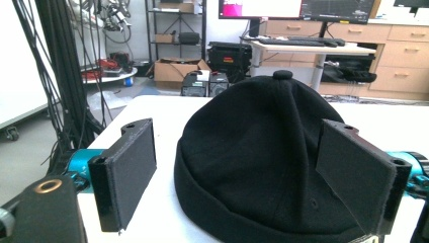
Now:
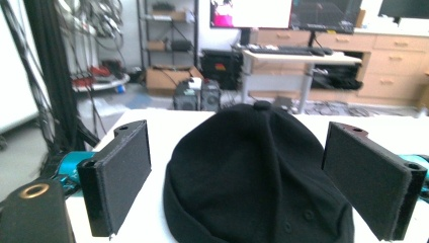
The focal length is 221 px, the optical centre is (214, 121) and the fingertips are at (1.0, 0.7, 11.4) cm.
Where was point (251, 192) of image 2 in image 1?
[272, 166]
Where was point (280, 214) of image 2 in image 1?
[307, 188]
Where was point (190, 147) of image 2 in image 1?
[203, 123]
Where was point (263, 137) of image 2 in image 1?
[285, 106]
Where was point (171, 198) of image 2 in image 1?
[184, 174]
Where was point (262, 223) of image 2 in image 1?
[285, 198]
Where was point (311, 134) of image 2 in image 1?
[332, 109]
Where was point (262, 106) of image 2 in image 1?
[283, 75]
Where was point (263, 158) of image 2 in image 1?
[286, 129]
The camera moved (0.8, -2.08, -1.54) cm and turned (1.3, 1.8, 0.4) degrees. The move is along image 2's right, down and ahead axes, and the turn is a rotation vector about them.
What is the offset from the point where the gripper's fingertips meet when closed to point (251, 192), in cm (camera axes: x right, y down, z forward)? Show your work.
Match in image 1: (272, 166)
Lens distortion: small
Without the rotation = (272, 166) rotated by (-1.3, -1.8, -0.4) degrees = (265, 170)
Disparity in y = 170 − 192 = -22 px
Pixels from centre = 170 − 121 = 49 px
Depth = (focal length × move down − pixels from centre × move ahead) / disparity = (221 × (-2.08) − 49 × (-1.54)) / (-22) = (-459.68 − (-75.46)) / (-22) = -384.22 / (-22) = 17.5 cm
Right of the camera = (x − centre x) × depth / focal length = (251 − 214) × 17.5 / 221 = 2.9 cm
Down from the camera = (y − centre y) × depth / focal length = (192 − 121) × 17.5 / 221 = 5.6 cm
From the fingertips = (right, down, depth) − fingertips = (2.9, 5.6, 17.5) − (1.0, 0.7, 11.4) = (1.9, 4.9, 6.1) cm
Between the fingers? no
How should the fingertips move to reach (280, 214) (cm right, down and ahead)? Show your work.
Match in image 1: (307, 188)
Lens distortion: small
Without the rotation = (307, 188) rotated by (-1.3, -1.8, -0.4) degrees = (300, 192)
Disparity in y = 192 − 214 = -22 px
Pixels from centre = 192 − 121 = 71 px
Depth = (focal length × move down − pixels from centre × move ahead) / disparity = (221 × (-2.08) − 71 × (-1.54)) / (-22) = (-459.68 − (-109.34)) / (-22) = -350.34 / (-22) = 15.9 cm
Right of the camera = (x − centre x) × depth / focal length = (280 − 214) × 15.9 / 221 = 4.7 cm
Down from the camera = (y − centre y) × depth / focal length = (214 − 121) × 15.9 / 221 = 6.7 cm
From the fingertips = (right, down, depth) − fingertips = (4.7, 6.7, 15.9) − (1.0, 0.7, 11.4) = (3.7, 6.0, 4.5) cm
Between the fingers? no
